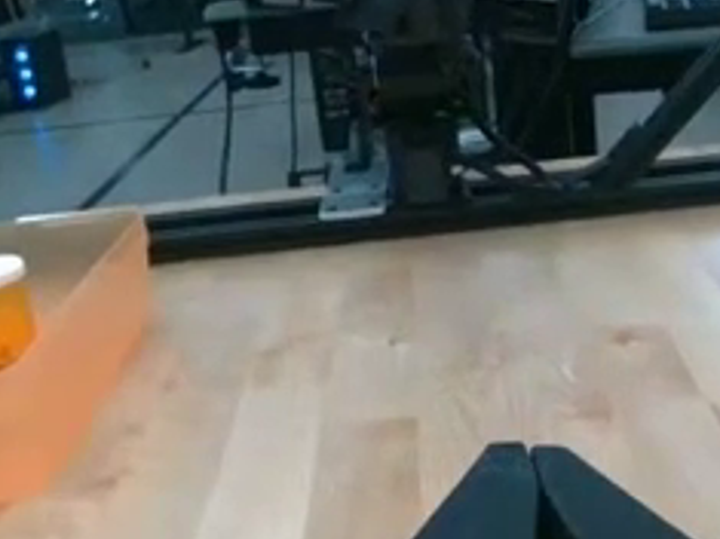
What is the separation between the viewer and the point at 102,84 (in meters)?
5.410

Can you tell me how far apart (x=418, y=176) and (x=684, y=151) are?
0.237m

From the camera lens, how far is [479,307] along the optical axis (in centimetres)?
60.3

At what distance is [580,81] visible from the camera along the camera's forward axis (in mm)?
1106

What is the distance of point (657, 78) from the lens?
3.608 ft

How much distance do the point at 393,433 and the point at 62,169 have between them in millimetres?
3937

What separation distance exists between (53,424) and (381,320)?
20.8 centimetres

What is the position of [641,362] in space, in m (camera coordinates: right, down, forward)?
(0.148, 0.049, 0.506)

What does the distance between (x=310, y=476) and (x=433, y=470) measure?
56 mm

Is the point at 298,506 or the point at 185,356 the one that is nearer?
the point at 298,506

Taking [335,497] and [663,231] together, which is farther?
[663,231]

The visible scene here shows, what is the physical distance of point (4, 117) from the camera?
5248mm

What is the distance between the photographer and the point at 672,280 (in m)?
0.604

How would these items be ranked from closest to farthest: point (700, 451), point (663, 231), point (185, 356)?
1. point (700, 451)
2. point (185, 356)
3. point (663, 231)

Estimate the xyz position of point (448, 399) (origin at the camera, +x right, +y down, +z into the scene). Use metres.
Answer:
(0.046, 0.066, 0.500)

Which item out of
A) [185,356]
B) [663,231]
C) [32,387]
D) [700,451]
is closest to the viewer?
[700,451]

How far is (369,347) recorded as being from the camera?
57.1cm

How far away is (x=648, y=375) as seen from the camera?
1.621 ft

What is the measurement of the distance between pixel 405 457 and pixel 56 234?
1.079 feet

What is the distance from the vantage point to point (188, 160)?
3.996 meters

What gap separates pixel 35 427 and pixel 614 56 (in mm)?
823

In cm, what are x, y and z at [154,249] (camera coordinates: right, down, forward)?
(-15.3, -1.4, 76.9)

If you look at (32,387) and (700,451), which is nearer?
(700,451)
